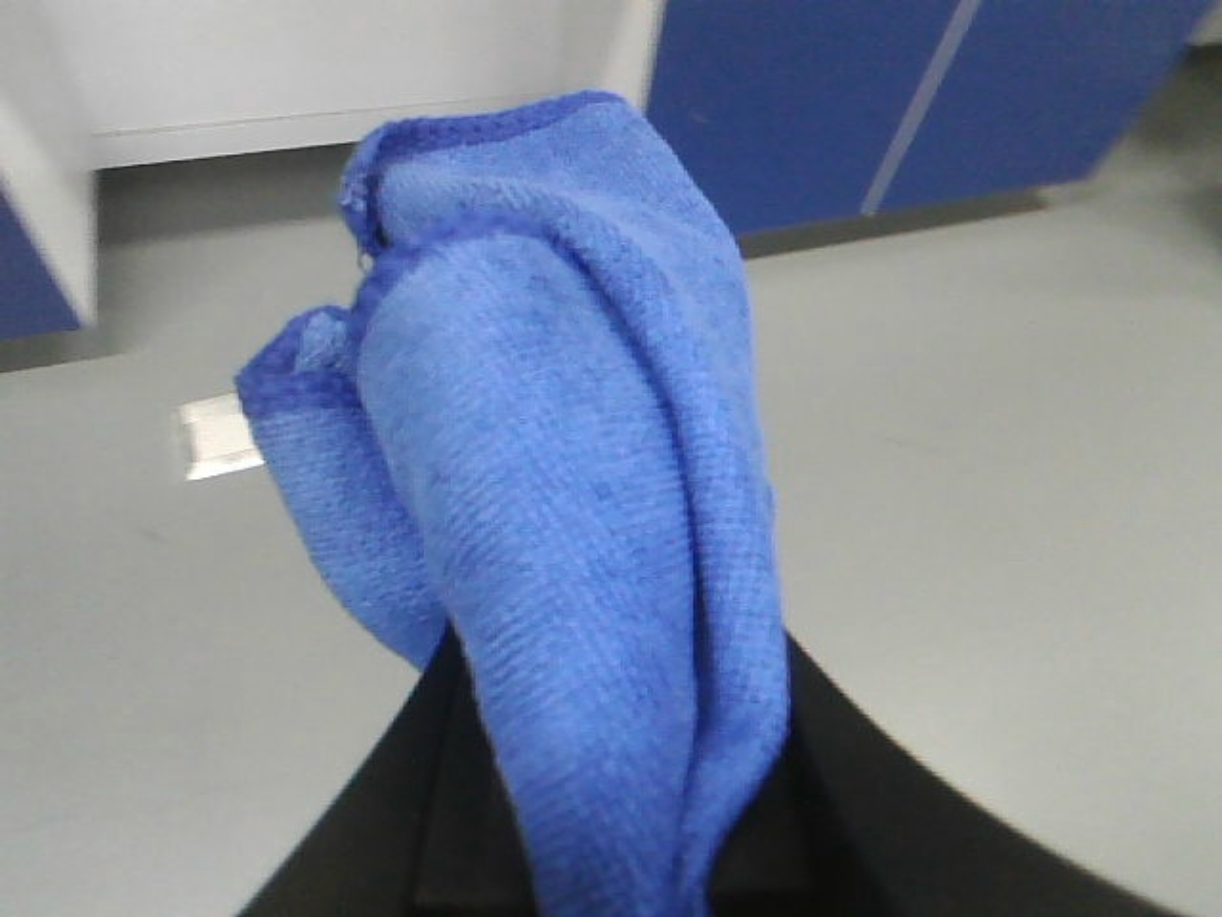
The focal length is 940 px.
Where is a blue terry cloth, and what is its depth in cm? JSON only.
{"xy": [556, 514], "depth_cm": 9.9}
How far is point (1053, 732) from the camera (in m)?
1.097
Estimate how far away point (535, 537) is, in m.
0.098
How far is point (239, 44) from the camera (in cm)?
129.6
